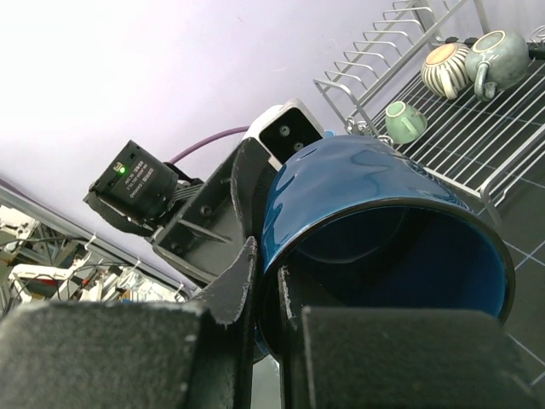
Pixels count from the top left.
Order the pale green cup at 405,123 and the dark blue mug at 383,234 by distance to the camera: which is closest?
Closer: the dark blue mug
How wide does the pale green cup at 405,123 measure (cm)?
Maybe 8.2 cm.
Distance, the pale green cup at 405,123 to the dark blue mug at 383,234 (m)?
About 0.567 m, straight-line.
